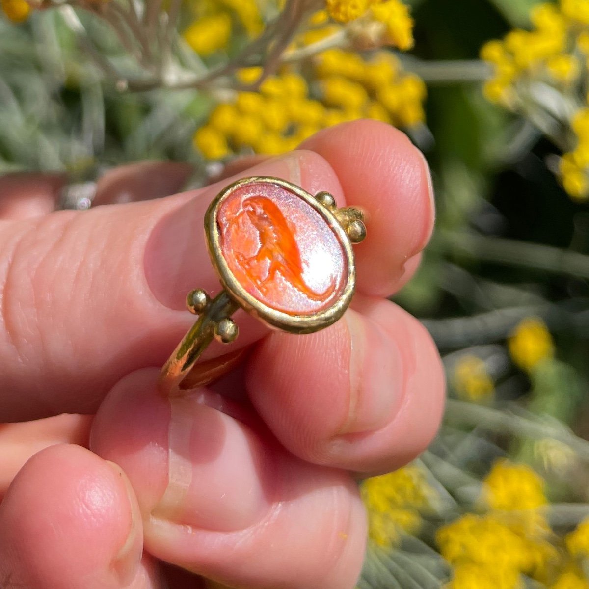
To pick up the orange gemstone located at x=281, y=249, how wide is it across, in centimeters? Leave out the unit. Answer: 0.8
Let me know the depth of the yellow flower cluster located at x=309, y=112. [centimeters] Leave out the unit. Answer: 11.3
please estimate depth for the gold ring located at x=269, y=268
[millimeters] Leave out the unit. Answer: 72
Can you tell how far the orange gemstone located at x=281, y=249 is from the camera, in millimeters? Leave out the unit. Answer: 73
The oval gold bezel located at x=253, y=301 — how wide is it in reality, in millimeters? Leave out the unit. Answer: 10
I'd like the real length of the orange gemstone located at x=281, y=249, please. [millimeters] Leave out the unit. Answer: 12
